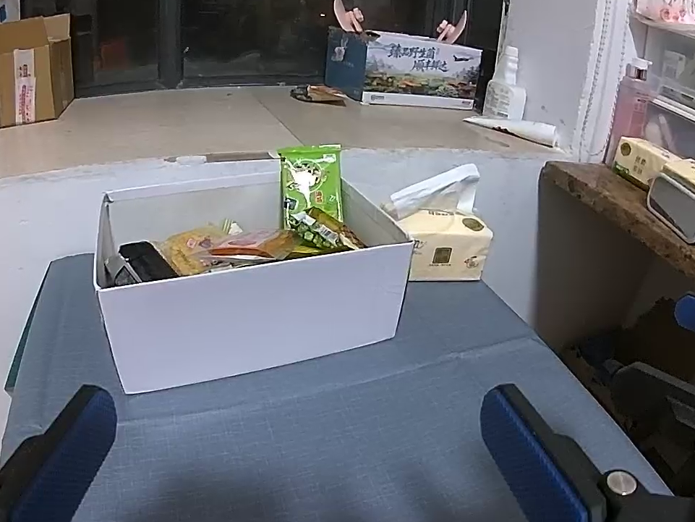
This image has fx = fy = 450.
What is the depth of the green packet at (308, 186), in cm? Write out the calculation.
Actual span ≈ 7.3 cm
Opposite edges: (281, 188), (341, 184)
Span in pixels = √((341 − 281)² + (188 − 184)²) = 60 px
Depth = focal length × actual span / span in pixels = 450 × 7.3 / 60 = 54.8 cm
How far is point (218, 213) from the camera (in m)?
0.54
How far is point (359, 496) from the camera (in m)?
0.31
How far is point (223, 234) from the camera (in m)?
0.52
